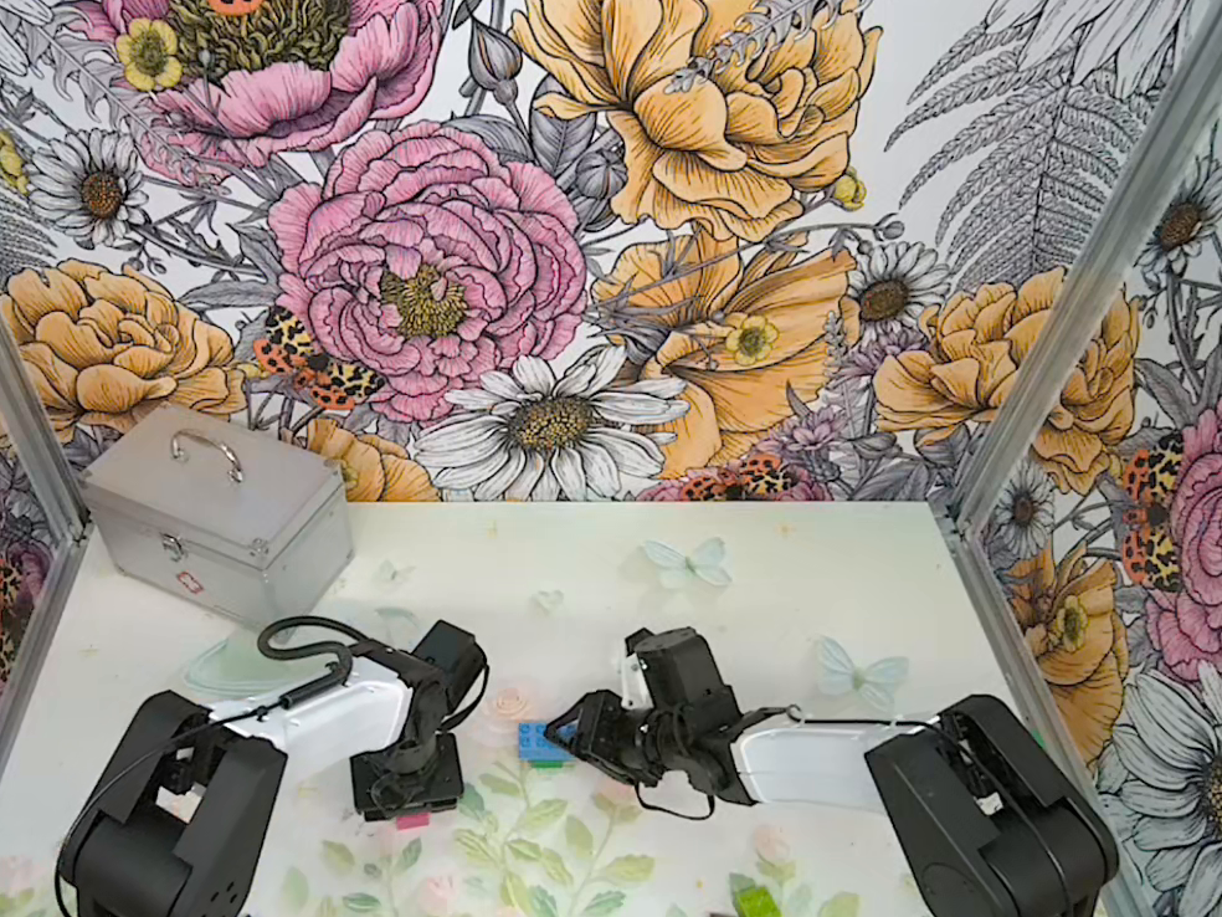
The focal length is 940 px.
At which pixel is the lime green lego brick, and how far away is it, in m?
(758, 906), 0.890 m
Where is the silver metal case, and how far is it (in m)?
(215, 513), 1.028 m
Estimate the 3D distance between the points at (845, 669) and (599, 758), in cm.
36.7
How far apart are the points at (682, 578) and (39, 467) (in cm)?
81.7
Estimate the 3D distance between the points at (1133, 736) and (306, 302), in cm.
99.0
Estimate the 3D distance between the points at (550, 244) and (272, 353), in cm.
34.2
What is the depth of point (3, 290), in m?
1.027
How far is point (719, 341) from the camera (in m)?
1.082
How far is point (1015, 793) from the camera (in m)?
0.574
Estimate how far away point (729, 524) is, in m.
1.253
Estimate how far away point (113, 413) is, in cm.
115.9
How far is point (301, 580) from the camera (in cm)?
104.0
